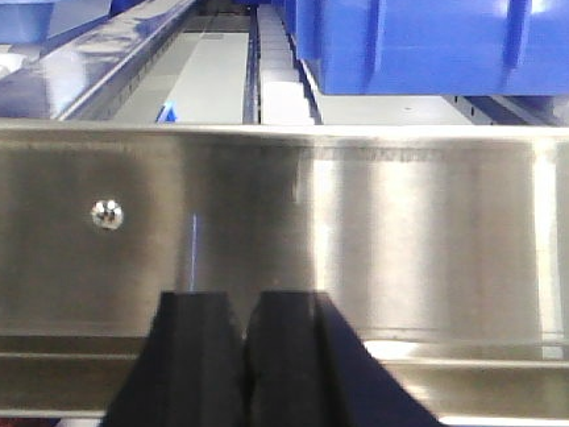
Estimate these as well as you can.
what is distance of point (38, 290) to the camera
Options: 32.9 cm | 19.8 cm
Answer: 19.8 cm
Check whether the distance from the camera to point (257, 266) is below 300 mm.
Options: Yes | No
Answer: Yes
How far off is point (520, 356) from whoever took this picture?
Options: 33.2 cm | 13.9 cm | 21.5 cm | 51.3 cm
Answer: 21.5 cm
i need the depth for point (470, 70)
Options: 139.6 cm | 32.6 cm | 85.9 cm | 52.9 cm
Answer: 32.6 cm
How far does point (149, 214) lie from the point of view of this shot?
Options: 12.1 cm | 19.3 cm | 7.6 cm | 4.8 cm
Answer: 19.3 cm
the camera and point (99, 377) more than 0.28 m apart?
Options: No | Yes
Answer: No
